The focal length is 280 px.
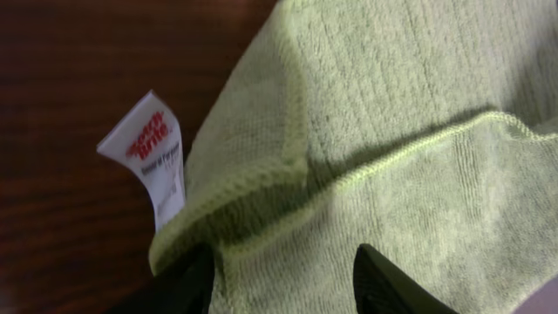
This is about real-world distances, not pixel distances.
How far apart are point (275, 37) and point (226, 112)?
34 mm

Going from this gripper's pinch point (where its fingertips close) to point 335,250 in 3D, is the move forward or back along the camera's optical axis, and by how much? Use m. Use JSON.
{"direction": "forward", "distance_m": 0.022}

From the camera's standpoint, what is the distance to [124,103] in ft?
0.290

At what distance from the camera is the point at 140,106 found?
0.090 m

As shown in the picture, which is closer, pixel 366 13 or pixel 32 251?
pixel 32 251

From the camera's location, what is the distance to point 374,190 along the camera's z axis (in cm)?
13.3

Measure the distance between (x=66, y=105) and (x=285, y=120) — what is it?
0.065 meters

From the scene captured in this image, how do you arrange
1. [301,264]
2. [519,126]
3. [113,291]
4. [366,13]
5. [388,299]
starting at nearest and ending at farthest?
1. [388,299]
2. [113,291]
3. [301,264]
4. [366,13]
5. [519,126]

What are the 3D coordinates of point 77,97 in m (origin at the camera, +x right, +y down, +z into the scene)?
(-0.061, -0.018, 0.083)

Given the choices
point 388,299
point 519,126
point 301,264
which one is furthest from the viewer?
point 519,126

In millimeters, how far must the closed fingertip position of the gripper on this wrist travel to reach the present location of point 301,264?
18

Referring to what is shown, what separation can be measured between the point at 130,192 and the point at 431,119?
0.147m

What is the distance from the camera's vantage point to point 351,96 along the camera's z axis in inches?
5.05

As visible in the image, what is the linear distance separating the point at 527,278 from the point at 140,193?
0.246 metres

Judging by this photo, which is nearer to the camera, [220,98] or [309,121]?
[220,98]

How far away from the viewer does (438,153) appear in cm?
15.5

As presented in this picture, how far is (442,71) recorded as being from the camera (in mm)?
157

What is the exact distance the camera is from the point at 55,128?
81mm

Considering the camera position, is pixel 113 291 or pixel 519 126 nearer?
pixel 113 291

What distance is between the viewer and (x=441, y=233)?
0.509 feet

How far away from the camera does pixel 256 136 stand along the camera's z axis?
0.287 ft

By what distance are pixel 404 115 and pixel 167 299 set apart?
13.1cm

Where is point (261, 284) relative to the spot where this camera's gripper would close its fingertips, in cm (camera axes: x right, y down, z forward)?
(-0.6, 1.2, 0.6)

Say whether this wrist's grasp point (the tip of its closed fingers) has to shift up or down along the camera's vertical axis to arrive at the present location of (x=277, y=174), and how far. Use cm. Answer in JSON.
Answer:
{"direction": "up", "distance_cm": 2.9}

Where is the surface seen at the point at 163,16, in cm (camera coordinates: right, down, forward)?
(-3.9, -4.7, 9.4)

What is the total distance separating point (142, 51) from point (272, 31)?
0.147ft

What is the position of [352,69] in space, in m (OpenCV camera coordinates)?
(0.032, -0.040, 0.128)
